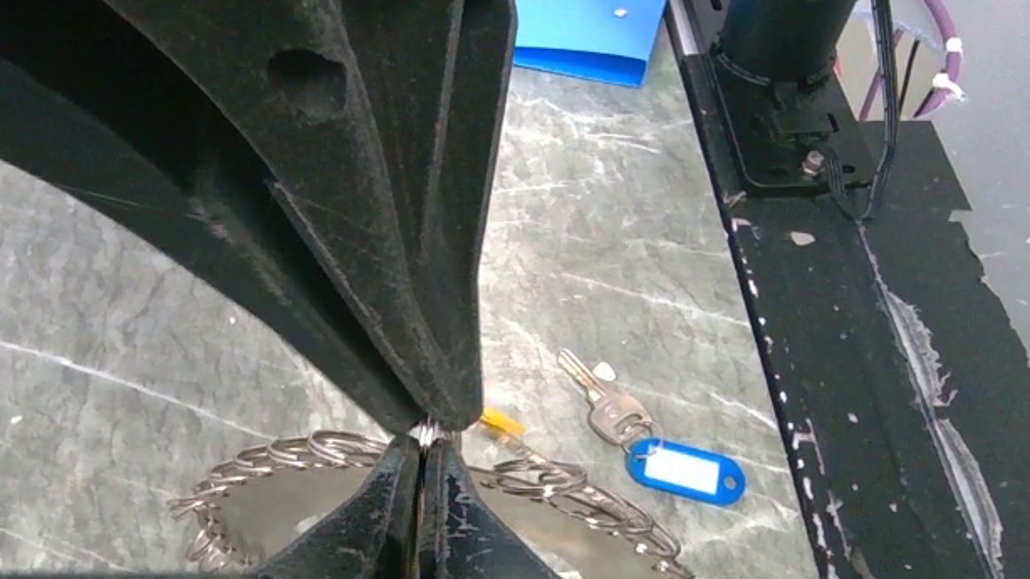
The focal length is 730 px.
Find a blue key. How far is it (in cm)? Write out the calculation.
Location: (675, 469)
Endpoints: (628, 455), (744, 487)
Span in the image = sqrt((744 - 628)^2 + (487 - 455)^2) = 120 px
Real span: about 5.0 cm
Distance = focal length * real span / span in the image = 730 * 5.0 / 120 = 30.4 cm
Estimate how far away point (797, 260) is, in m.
0.36
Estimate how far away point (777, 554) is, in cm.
28.9
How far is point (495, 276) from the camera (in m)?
0.36
